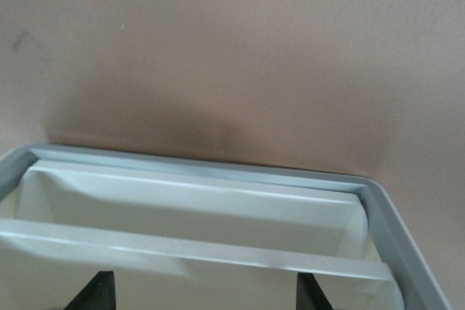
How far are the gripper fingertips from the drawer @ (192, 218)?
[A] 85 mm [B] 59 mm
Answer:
A
